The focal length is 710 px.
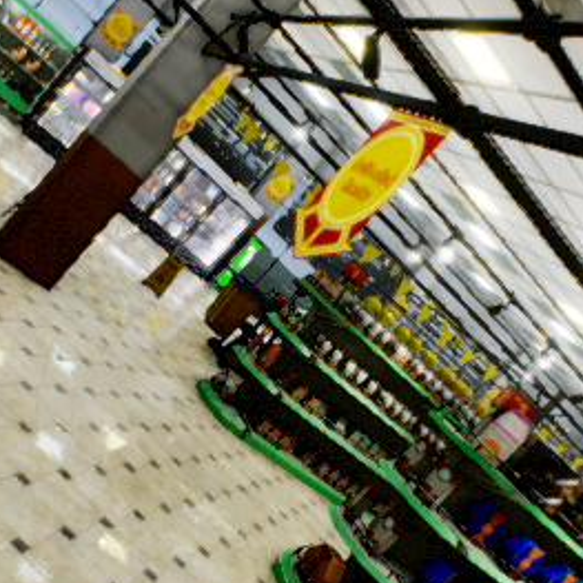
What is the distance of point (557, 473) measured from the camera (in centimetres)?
553

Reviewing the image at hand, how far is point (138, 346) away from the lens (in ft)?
27.8

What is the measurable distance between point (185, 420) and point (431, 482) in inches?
118

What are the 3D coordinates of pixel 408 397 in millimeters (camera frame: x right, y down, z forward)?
(1640, 1526, 9745)

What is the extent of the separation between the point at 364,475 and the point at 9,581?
283 inches

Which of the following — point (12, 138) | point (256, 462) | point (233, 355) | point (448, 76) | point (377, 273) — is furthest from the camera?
point (377, 273)

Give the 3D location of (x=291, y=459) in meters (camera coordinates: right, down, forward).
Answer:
(0.00, 2.17, 8.80)

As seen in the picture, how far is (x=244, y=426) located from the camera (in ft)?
27.8

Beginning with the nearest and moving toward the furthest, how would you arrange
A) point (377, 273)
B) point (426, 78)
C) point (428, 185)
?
point (426, 78) < point (428, 185) < point (377, 273)

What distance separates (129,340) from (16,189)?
3606mm

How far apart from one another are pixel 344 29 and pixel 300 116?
7.10 meters

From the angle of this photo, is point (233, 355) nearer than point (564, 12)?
No

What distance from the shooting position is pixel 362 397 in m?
8.77

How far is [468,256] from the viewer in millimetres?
18266

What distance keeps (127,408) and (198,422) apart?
1414 millimetres

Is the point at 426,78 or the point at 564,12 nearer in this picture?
the point at 426,78

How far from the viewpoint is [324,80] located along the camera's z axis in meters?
4.13

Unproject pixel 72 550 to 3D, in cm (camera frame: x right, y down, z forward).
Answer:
(-125, 150, 394)

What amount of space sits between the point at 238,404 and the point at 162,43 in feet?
14.0

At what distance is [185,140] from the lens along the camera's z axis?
16352 millimetres

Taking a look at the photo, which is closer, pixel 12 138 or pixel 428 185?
pixel 12 138

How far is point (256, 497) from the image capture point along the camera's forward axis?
708cm

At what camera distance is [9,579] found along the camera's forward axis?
3357 millimetres
